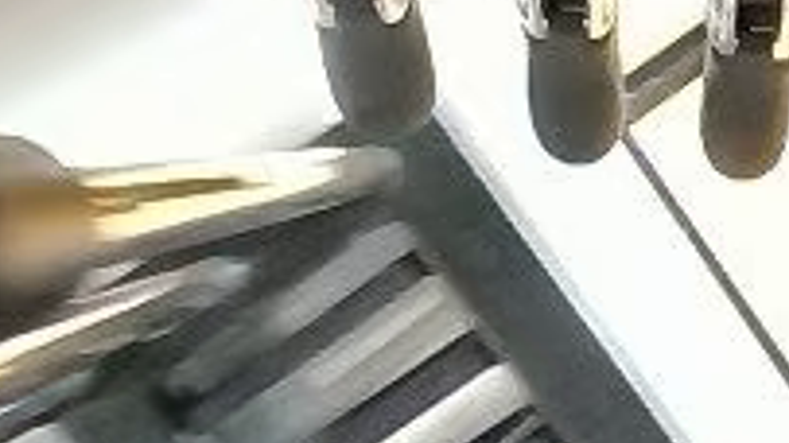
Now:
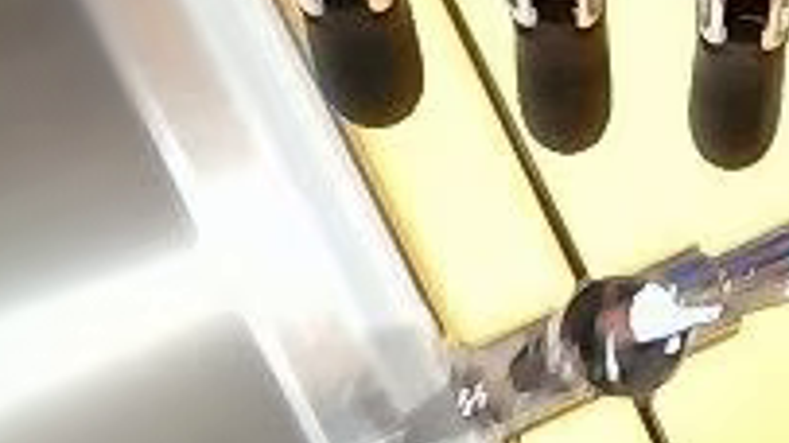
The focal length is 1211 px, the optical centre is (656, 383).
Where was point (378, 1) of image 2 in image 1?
on the gripper
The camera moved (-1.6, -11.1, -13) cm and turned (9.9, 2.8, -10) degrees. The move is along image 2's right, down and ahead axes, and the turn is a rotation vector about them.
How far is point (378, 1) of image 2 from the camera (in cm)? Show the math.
Same point in image 1: it moves with the camera, so can't triangulate
Depth ~ 16.6 cm
